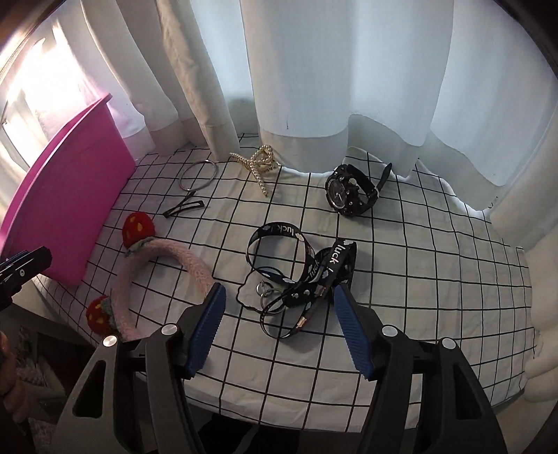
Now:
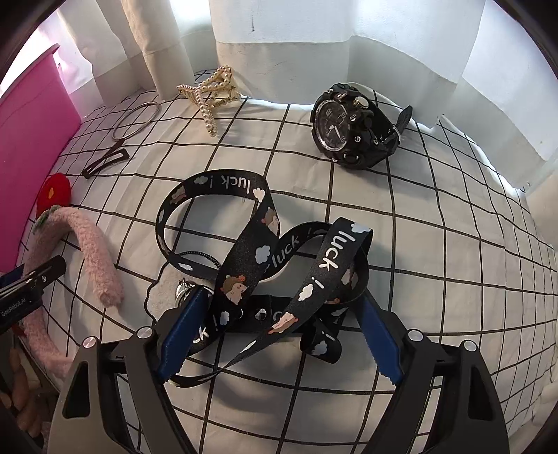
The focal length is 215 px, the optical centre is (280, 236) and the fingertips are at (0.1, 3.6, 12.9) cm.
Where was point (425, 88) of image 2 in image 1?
[400, 152]
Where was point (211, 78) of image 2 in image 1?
[257, 152]
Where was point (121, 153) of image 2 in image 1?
[198, 203]
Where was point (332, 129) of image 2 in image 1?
[337, 195]
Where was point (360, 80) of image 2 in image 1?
[357, 145]
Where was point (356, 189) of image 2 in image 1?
[351, 228]
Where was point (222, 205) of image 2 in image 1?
[278, 241]
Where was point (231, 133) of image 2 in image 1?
[276, 194]
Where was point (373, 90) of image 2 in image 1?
[366, 152]
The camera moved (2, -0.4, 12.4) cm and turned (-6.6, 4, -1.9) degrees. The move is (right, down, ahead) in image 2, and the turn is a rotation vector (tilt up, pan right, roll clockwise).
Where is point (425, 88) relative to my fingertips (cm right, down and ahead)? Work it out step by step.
Same point in image 1: (400, 152)
Lens distortion: too large to triangulate
Depth by eye ~ 13.8 cm
Right of the camera ~ 14.5 cm
Down from the camera ~ -14.8 cm
From the fingertips = (right, down, depth) - fingertips = (14.5, -14.8, 13.8) - (0.1, 3.6, 12.9) = (14.4, -18.4, 0.9) cm
Between the fingers? no
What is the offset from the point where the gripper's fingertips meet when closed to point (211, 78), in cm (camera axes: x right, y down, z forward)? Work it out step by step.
Same point in image 1: (257, 152)
Lens distortion: too large to triangulate
Depth by eye ~ 16.5 cm
Right of the camera ~ -7.0 cm
Down from the camera ~ -15.9 cm
From the fingertips = (right, down, depth) - fingertips = (-7.0, -15.9, 16.5) - (0.1, 3.6, 12.9) = (-7.1, -19.5, 3.6) cm
Between the fingers? no
